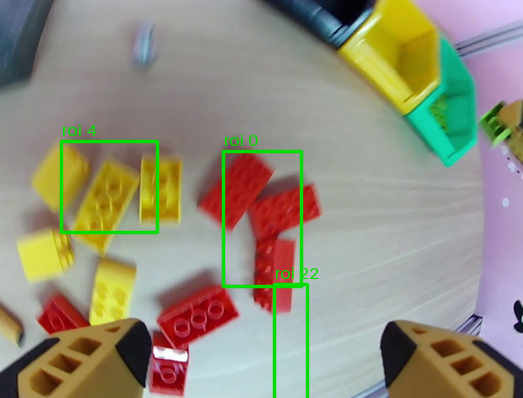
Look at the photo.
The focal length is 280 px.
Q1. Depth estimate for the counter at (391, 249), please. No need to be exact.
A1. 32 centimeters

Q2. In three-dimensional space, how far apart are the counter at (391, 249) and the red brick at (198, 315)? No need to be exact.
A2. 24 centimeters

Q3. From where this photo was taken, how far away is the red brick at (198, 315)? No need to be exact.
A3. 20 centimeters

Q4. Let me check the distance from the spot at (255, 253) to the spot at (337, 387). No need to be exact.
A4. 22 centimeters

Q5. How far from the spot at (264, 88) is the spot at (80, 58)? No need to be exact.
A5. 19 centimeters

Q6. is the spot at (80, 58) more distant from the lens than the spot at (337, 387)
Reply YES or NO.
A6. NO

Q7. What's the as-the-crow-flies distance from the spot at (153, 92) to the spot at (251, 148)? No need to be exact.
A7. 10 centimeters

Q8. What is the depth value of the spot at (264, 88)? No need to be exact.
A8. 25 centimeters

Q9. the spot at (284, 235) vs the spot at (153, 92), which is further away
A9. The spot at (284, 235)

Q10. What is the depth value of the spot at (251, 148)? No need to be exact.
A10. 25 centimeters

